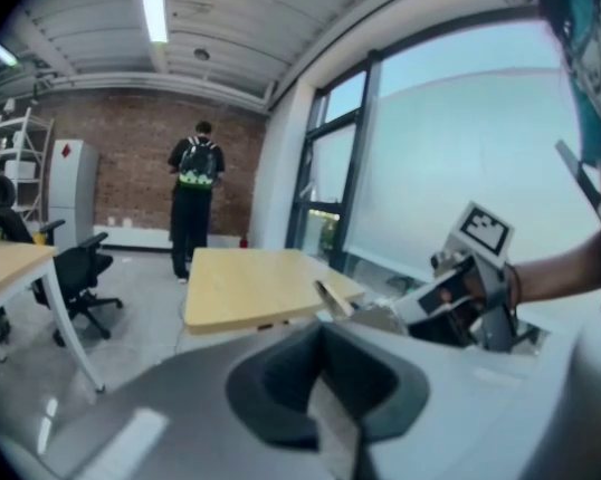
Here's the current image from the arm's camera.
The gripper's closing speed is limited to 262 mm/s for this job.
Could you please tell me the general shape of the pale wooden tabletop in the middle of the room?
The tabletop is roughly rectangular with rounded corners.
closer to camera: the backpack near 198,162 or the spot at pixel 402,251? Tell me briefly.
I'd say the spot at pixel 402,251.
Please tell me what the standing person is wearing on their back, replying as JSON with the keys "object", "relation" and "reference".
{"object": "backpack", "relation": "on", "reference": "the standing person's back"}
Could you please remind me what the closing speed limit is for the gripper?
262 mm/s
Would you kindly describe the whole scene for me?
This is a wide-angle view of an indoor workspace with light wooden tables, a dark office chair, tall windows on the right and a brick wall at the back. A person in dark clothes stands facing away near the far wall, while an arm reaches in from the right beside a device bearing a black-and-white square marker. Dark gripper parts fill the bottom foreground.
